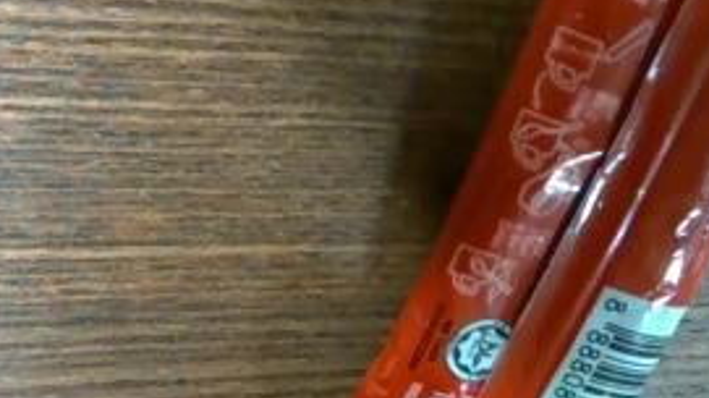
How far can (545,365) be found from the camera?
0.298 ft

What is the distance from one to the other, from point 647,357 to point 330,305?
35mm

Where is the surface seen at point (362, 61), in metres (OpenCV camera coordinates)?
(0.001, -0.014, 0.086)

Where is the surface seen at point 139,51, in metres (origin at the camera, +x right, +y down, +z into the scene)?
(-0.020, -0.014, 0.081)

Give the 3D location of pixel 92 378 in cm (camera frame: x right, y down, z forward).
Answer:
(-2.6, 1.8, 8.9)

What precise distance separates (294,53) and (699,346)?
0.064 metres

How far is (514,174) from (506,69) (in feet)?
0.040

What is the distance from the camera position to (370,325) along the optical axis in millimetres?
95

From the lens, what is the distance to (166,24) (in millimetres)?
80

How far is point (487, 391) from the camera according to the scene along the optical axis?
9.2 cm

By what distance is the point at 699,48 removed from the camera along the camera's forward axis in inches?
3.17

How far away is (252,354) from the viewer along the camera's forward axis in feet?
0.303

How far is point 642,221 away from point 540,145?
0.014 meters

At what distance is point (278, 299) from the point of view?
0.091m

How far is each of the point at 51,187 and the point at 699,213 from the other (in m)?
0.065

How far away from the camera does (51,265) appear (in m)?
0.085

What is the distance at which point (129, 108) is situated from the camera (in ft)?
0.269

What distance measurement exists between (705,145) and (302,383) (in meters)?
0.050
